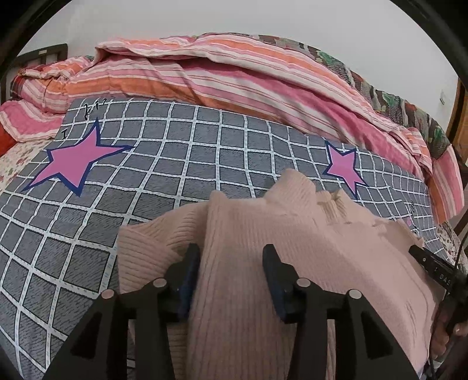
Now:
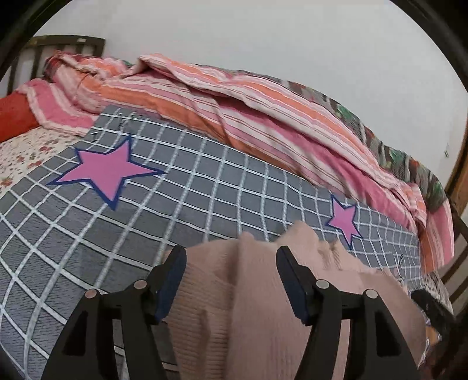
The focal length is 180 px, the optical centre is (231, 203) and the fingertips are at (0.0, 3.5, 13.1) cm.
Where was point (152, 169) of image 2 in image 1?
[120, 147]
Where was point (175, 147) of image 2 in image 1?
[141, 119]
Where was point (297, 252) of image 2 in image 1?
[292, 207]
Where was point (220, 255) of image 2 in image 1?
[184, 220]
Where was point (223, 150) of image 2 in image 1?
[194, 110]
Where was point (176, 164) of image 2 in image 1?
[146, 136]
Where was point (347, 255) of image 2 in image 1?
[354, 205]
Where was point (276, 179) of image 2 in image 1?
[258, 130]
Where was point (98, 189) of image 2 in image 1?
[66, 180]
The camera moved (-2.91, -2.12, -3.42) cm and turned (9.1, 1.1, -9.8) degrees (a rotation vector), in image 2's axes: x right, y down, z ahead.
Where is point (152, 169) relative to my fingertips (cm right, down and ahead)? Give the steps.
In image 1: (120, 147)
Lens distortion: too large to triangulate
Estimated depth ≈ 26.7 cm
Right of the camera ≈ -12.7 cm
Down from the camera ≈ -5.4 cm
From the fingertips = (right, down, depth) − fingertips = (-12.7, -5.4, 26.7) − (0.0, 3.5, 13.1) = (-12.7, -8.9, 13.6) cm
Is that point where the fingertips would close? no
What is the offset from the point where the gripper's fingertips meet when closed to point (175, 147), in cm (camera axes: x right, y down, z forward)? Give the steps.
In image 1: (141, 119)
Lens distortion: too large to triangulate
Estimated depth ≈ 29.8 cm
Right of the camera ≈ -10.0 cm
Down from the camera ≈ -10.0 cm
From the fingertips = (right, down, depth) − fingertips = (-10.0, -10.0, 29.8) − (0.0, 3.5, 13.1) = (-10.0, -13.5, 16.7) cm
Is that point where the fingertips would close? no
